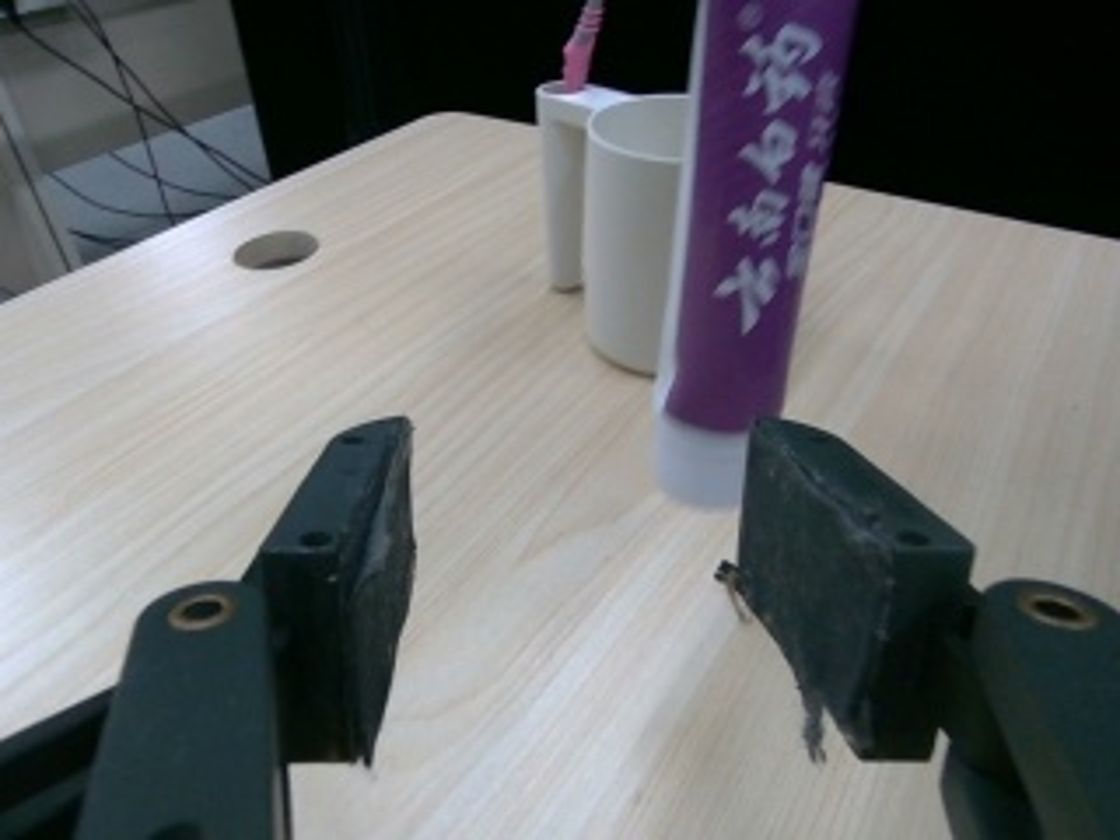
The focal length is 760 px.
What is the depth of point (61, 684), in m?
0.224
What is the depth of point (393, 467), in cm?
9.4
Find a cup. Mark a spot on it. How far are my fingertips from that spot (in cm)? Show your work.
Where the fingertips would meet: at (583, 471), depth ~ 11.4 cm
Cup: at (607, 215), depth ~ 29.3 cm
Ahead = object depth - fingertip depth = 29.3 - 11.4 = 17.9 cm
Right of the fingertips ~ 2.4 cm
Down from the fingertips ~ -8.7 cm
Straight-line distance = sqrt(ahead**2 + right**2 + down**2) = sqrt(17.9**2 + 2.4**2 + (-8.7)**2) = 20.0 cm
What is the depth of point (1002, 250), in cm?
40.8
